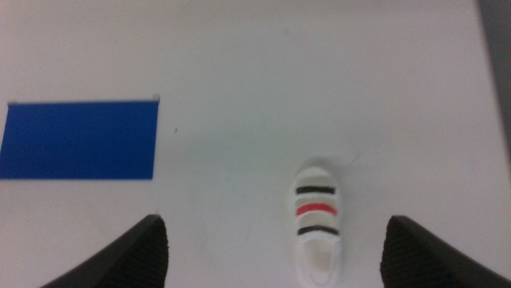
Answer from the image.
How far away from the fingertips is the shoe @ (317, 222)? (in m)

0.265 m.

